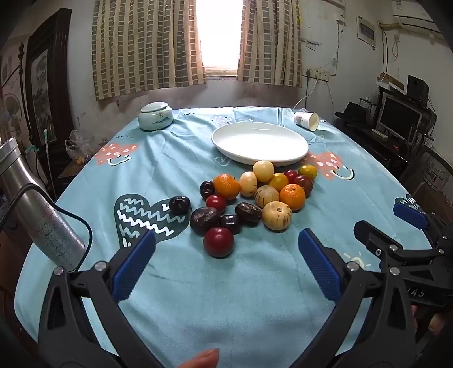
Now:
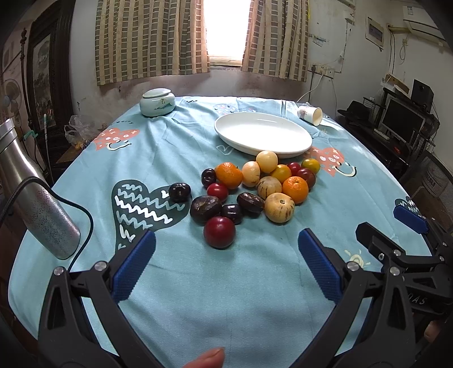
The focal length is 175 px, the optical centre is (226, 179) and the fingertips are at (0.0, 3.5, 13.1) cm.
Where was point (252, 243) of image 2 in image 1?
[251, 251]
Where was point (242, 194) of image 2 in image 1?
[240, 204]
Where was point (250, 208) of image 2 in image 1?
[248, 217]
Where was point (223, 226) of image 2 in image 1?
[222, 236]
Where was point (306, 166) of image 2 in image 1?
[303, 172]
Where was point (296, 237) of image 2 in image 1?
[295, 242]
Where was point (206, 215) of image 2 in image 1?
[205, 226]
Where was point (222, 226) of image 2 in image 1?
[221, 236]
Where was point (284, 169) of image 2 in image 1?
[281, 178]
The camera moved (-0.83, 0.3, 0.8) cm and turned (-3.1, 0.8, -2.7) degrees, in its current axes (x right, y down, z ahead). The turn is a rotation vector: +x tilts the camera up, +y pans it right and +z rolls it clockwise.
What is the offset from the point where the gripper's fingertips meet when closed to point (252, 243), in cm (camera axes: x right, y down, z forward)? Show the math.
Match in image 1: (251, 251)
Lens distortion: small
With the camera's turn undone = (251, 251) rotated by (3.1, -0.8, 2.7) degrees = (245, 241)
Parallax in x = 245 − 252 = -7 px, too small to triangulate
Estimated depth ≈ 21.6 cm
Right of the camera ≈ 3.5 cm
Down from the camera ≈ 8.4 cm
From the fingertips = (right, down, depth) − fingertips = (3.5, 8.4, 21.6) − (0.0, 3.5, 13.1) = (3.5, 4.9, 8.5) cm
Between the fingers? no
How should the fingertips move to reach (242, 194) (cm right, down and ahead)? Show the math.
Match in image 1: (240, 204)
Lens distortion: small
With the camera's turn undone = (240, 204) rotated by (3.1, -0.8, 2.7) degrees = (237, 195)
Parallax in x = 237 − 242 = -5 px, too small to triangulate
Estimated depth ≈ 25.0 cm
Right of the camera = (x − centre x) × depth / focal length = (242 − 226) × 25.0 / 175 = 2.3 cm
Down from the camera = (y − centre y) × depth / focal length = (194 − 179) × 25.0 / 175 = 2.1 cm
From the fingertips = (right, down, depth) − fingertips = (2.3, 2.1, 25.0) − (0.0, 3.5, 13.1) = (2.3, -1.4, 11.9) cm
Between the fingers? no
